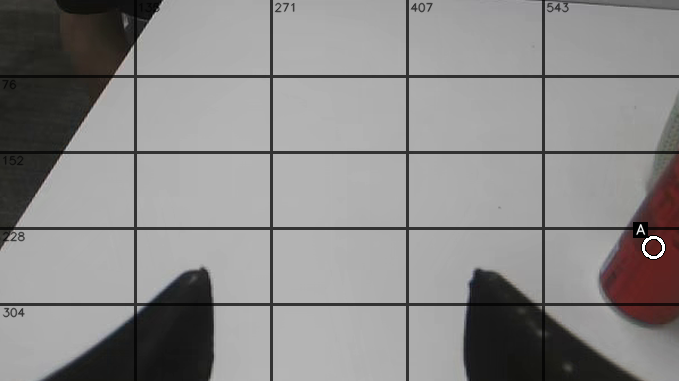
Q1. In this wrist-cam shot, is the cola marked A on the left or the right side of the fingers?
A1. right

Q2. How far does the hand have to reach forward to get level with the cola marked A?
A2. 7.7 in

